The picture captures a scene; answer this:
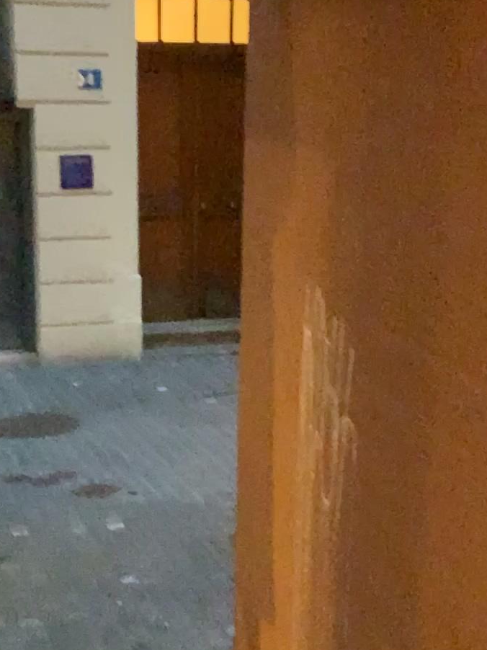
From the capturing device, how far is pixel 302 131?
3.23 meters

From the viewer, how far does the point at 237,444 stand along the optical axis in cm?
402

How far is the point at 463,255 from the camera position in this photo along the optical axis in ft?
6.98

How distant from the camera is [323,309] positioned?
300 cm

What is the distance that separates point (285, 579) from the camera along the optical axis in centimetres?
346

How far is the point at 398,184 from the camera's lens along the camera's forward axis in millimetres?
2442
